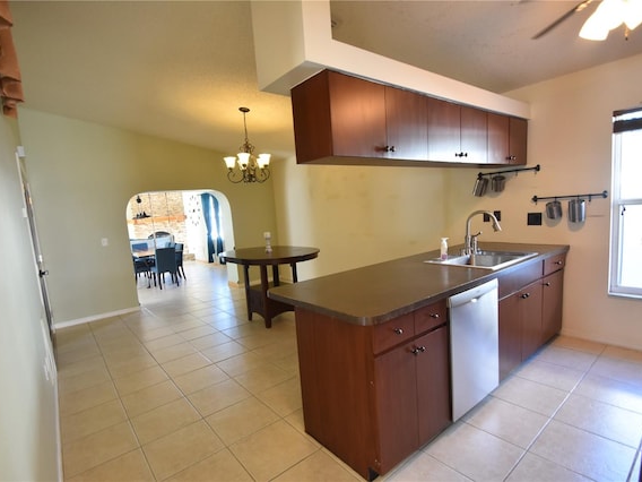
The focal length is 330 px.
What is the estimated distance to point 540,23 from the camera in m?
2.15

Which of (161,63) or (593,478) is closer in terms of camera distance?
(593,478)

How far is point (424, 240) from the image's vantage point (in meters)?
3.97

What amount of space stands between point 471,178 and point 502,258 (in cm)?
109

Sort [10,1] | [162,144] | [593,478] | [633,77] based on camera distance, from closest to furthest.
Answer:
[593,478], [10,1], [633,77], [162,144]

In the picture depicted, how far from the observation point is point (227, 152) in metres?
5.82

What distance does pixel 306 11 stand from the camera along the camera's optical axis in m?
1.62

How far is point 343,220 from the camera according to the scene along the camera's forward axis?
5040 mm

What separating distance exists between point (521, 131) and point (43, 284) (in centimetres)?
508

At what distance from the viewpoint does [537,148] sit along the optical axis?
3137mm

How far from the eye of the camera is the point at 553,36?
7.66 feet

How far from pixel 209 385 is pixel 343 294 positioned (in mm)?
1600

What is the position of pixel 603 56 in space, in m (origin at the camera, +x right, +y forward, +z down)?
(2.18, 2.58, -1.43)

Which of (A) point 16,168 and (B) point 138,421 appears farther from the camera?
(A) point 16,168

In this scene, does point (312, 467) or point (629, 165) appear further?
point (629, 165)

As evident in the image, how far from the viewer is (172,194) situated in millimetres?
10631

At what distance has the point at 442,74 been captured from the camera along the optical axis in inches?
112

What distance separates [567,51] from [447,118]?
1.14 meters

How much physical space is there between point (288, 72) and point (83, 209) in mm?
4251

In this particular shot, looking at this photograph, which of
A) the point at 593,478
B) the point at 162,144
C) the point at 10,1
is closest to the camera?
the point at 593,478

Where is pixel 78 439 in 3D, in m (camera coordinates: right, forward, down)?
(-1.55, 2.11, 1.26)

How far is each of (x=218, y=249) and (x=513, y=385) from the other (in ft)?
28.9

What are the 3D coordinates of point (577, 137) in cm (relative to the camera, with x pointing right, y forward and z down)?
(223, 290, -90)
